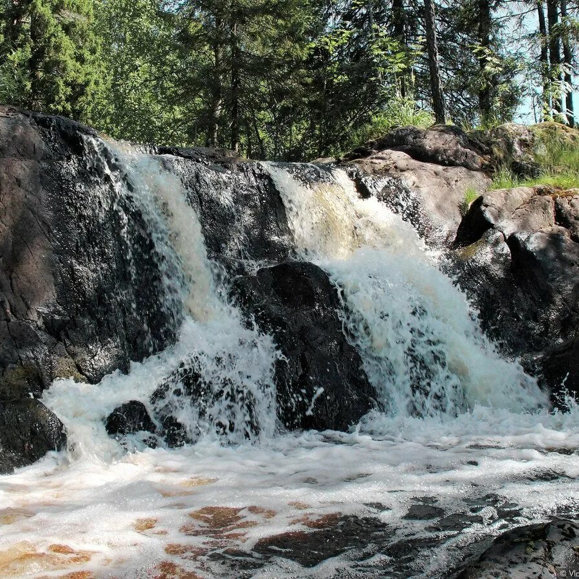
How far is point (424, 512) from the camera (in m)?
3.795
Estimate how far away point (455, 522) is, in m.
3.588
